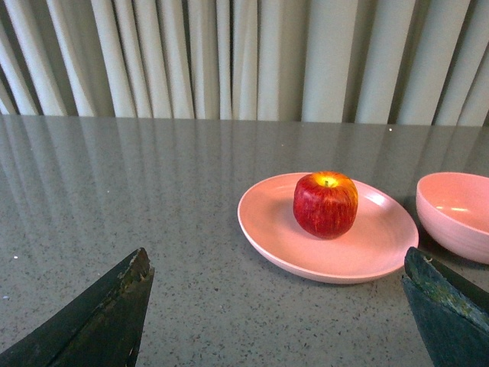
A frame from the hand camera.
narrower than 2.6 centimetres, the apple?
No
